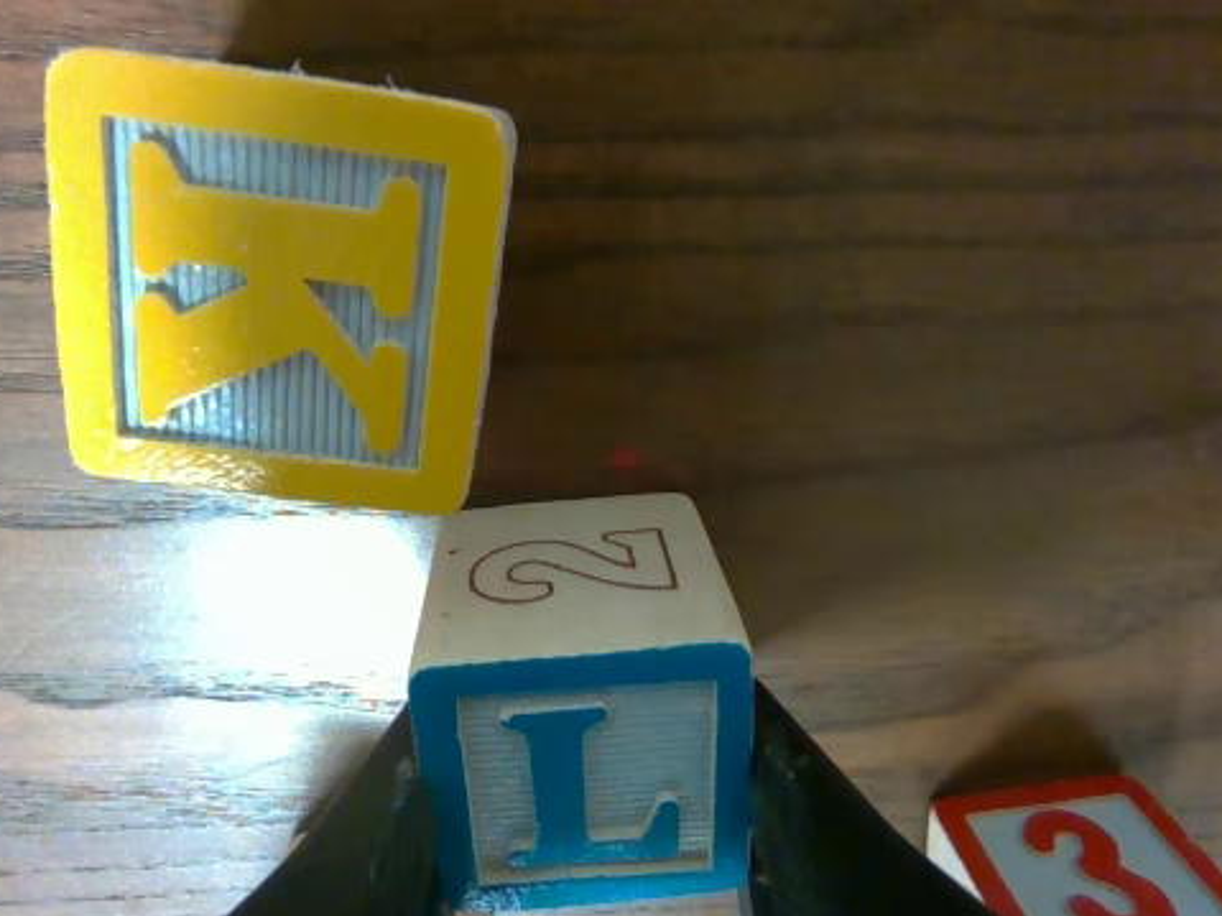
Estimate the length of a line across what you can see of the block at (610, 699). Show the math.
True span ≈ 3.1 cm
Edges: (414, 716), (752, 688)
Span in the image = √((752 − 414)² + (716 − 688)²) = 339 px
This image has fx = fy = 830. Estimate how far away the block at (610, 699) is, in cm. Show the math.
Distance = focal length × true span ÷ span in the image = 830 × 3.1 ÷ 339 = 7.6 cm
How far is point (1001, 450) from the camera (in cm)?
9.8
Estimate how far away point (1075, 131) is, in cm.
8.4
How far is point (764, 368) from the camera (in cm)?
9.3
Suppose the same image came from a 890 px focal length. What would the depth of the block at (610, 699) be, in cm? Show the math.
Distance = focal length × true span ÷ span in the image = 890 × 3.1 ÷ 339 = 8.1 cm
